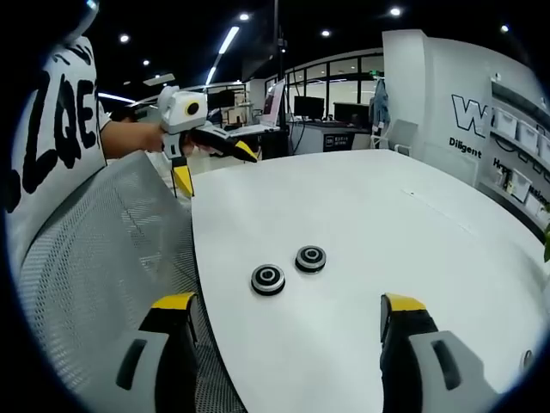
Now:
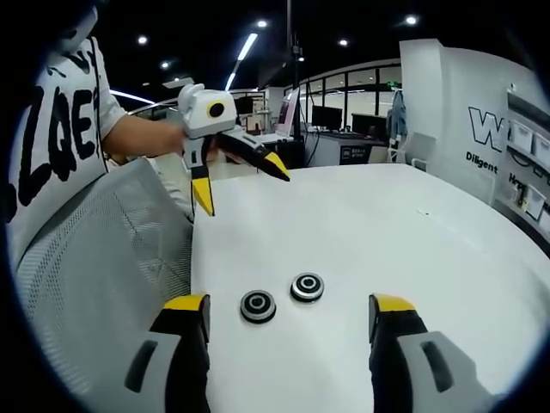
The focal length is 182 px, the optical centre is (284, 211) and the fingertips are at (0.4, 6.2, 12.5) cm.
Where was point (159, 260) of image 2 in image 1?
[160, 253]
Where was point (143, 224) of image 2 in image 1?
[145, 217]
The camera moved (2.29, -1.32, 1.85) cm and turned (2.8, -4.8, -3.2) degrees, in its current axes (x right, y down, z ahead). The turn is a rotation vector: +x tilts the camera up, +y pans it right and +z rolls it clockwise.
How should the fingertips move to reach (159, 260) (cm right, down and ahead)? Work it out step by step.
Match in image 1: (160, 253)
Lens distortion: too large to triangulate
Depth by eye ≈ 23.3 cm
Right of the camera ≈ -19.9 cm
Down from the camera ≈ 7.8 cm
Offset = (right, down, depth) - fingertips = (-19.9, 7.8, 23.3) - (0.4, 6.2, 12.5) = (-20.3, 1.6, 10.8) cm
Is that point where the fingertips would close? no
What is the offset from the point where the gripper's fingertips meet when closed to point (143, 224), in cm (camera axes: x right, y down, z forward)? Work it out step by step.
Match in image 1: (145, 217)
Lens distortion: too large to triangulate
Depth by eye ≈ 23.2 cm
Right of the camera ≈ -22.9 cm
Down from the camera ≈ 2.3 cm
Offset = (right, down, depth) - fingertips = (-22.9, 2.3, 23.2) - (0.4, 6.2, 12.5) = (-23.3, -3.9, 10.7) cm
Is that point where the fingertips would close? no
